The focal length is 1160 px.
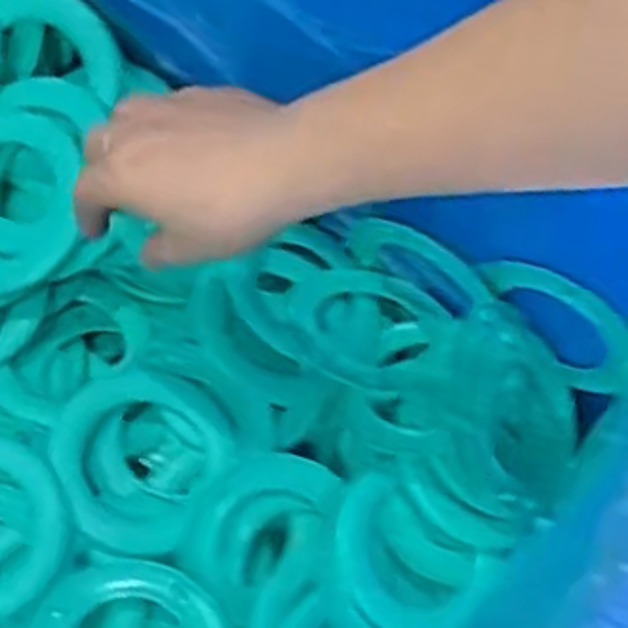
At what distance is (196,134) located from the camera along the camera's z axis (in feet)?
1.576

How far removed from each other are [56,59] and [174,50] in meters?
0.075

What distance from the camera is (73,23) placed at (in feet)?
2.264

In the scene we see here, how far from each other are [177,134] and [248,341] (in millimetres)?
204

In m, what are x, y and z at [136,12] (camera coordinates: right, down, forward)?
(-0.100, -0.167, 0.667)

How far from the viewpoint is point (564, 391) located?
2.273ft

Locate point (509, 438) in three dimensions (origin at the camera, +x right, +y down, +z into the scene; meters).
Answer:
(0.115, 0.075, 0.695)

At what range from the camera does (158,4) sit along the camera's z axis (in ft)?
2.126

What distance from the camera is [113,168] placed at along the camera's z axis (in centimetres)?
50.5

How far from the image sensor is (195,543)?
64.1 cm

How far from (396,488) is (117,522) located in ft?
0.520

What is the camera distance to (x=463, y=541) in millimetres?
657

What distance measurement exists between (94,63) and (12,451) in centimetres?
23.7

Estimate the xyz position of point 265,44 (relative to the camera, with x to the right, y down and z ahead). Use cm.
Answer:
(-2.6, -13.8, 62.0)

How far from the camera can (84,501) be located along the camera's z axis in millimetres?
633

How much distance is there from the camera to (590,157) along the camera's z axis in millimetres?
396

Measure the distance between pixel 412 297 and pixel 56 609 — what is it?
284mm
